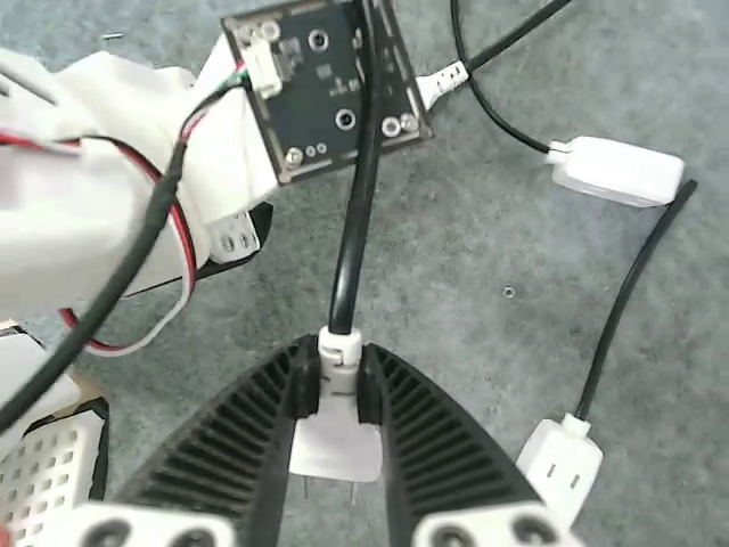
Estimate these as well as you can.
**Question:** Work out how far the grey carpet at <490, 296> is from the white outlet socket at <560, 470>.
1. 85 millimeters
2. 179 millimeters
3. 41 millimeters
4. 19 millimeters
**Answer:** 1

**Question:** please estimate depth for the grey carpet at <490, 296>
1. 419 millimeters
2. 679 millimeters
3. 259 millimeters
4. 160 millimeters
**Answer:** 3

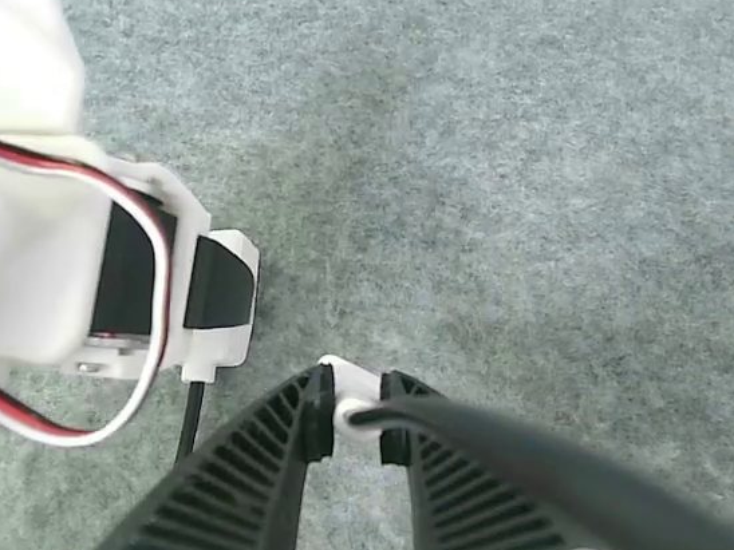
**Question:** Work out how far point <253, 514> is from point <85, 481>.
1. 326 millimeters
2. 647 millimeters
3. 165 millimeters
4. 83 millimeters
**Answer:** 3

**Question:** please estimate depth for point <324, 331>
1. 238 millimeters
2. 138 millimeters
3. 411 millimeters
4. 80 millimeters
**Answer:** 1

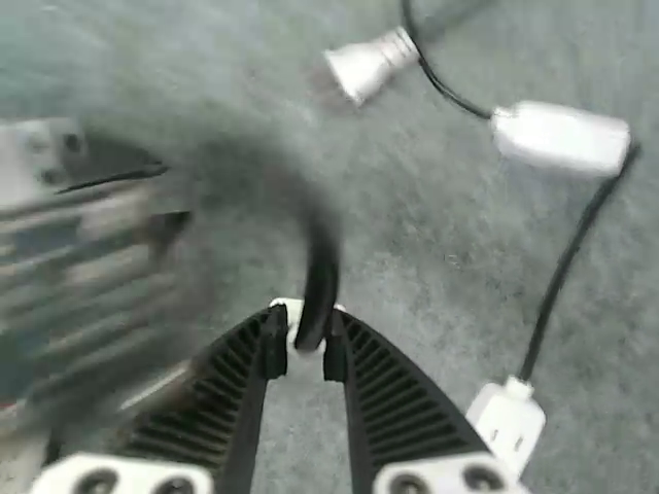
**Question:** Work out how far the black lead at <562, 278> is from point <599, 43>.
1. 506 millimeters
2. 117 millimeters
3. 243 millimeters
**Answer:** 2

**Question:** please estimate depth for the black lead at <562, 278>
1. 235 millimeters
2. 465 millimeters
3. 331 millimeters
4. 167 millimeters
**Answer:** 1

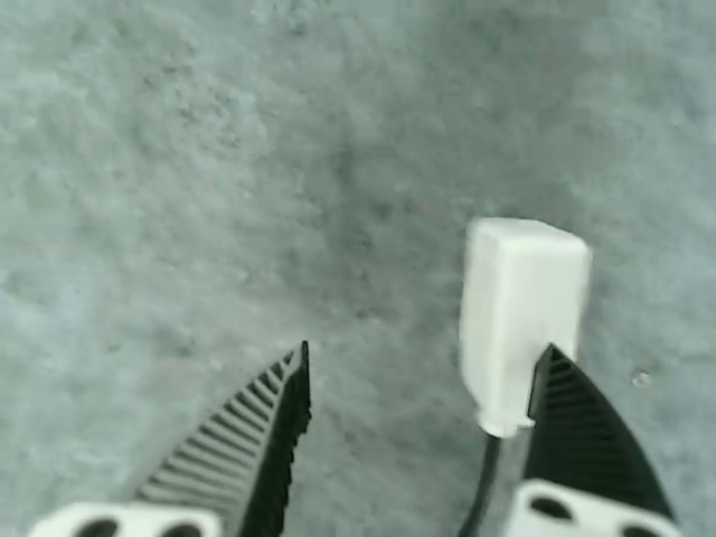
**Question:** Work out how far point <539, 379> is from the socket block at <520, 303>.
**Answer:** 19 millimeters

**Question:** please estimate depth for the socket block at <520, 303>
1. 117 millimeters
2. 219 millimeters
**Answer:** 1

